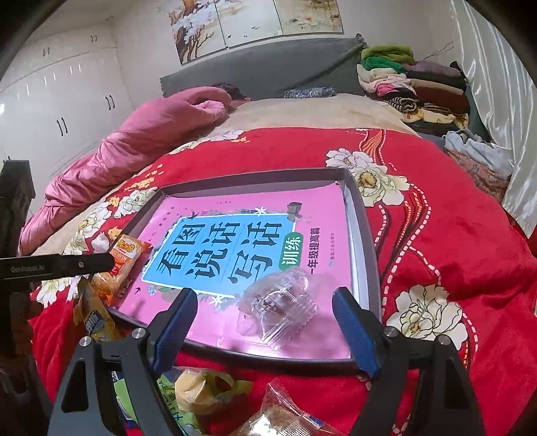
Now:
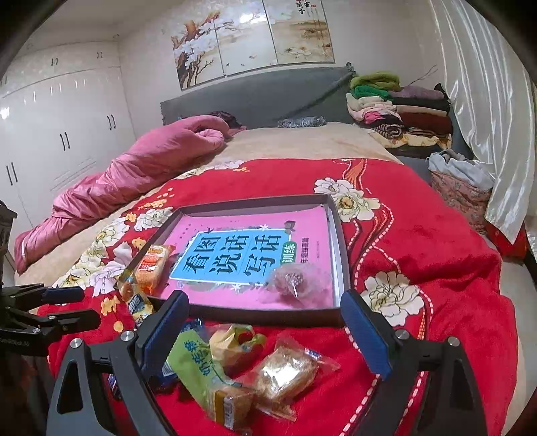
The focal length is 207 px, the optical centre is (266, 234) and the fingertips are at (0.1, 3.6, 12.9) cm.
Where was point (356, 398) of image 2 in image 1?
out of view
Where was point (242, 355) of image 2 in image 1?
[219, 406]
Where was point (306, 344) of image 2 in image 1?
[306, 404]
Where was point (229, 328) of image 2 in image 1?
[198, 373]
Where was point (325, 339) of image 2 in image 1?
[332, 396]
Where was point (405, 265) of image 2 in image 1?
[448, 276]
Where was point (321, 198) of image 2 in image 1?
[336, 172]
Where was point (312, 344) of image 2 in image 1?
[314, 405]
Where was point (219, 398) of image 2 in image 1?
out of view
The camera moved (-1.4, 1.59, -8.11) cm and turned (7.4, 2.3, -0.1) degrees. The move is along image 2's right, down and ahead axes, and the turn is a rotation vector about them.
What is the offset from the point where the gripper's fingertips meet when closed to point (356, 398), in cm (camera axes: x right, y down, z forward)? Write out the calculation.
In image 1: out of view, so can't triangulate
Estimated depth: about 11.3 cm
Right of the camera: about 7.2 cm
Down from the camera: about 13.1 cm
From the fingertips = (right, down, depth) - fingertips = (7.2, 13.1, 11.3) - (0.1, 3.6, 12.9) = (7.1, 9.5, -1.6) cm
If I closed now, would that point be between the fingertips? no
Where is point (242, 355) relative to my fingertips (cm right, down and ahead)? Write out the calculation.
In image 1: (219, 406)
Lens distortion: too large to triangulate
Estimated depth: about 16.0 cm
Right of the camera: about -2.1 cm
Down from the camera: about 10.7 cm
From the fingertips = (right, down, depth) - fingertips = (-2.1, 10.7, 16.0) - (0.1, 3.6, 12.9) = (-2.2, 7.1, 3.1) cm
If I closed now, would that point be between the fingertips? no
